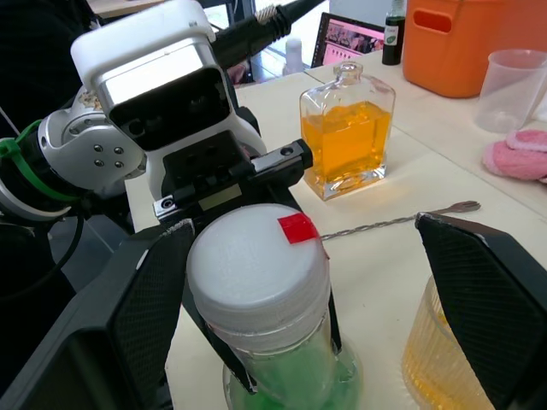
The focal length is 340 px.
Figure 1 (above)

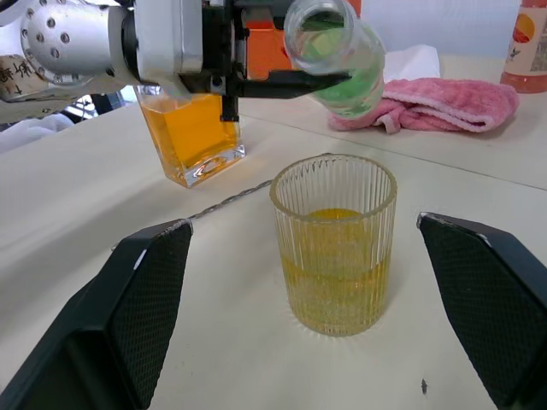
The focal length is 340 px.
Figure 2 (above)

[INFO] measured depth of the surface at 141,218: 34.1 cm.
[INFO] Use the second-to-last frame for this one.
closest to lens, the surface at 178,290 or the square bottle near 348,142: The surface at 178,290.
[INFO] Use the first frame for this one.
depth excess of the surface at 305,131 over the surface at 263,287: 28.5 cm.
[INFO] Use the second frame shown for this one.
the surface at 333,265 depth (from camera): 17.6 cm.
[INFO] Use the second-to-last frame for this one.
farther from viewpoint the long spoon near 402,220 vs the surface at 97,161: The long spoon near 402,220.
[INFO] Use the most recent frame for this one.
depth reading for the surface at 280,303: 23.8 cm.
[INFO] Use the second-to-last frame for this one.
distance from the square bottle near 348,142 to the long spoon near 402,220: 10.1 cm.
